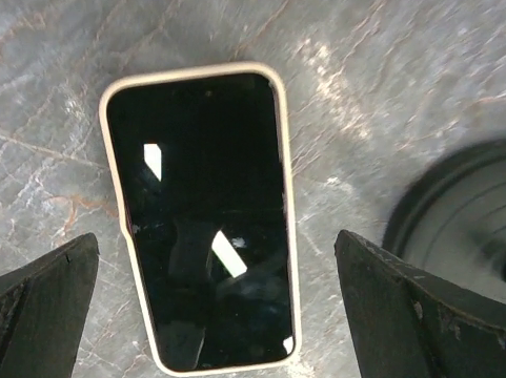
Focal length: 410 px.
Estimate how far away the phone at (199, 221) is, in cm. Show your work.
Real size: about 7.6 cm
Edge pixels: (122, 231), (294, 209)
Apparent size = sqrt((294 - 122)^2 + (231 - 209)^2) = 173 px
Distance = focal length * real size / apparent size = 410 * 7.6 / 173 = 18.0 cm
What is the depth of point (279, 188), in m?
0.178
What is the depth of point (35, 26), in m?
0.162
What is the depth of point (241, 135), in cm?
17.0
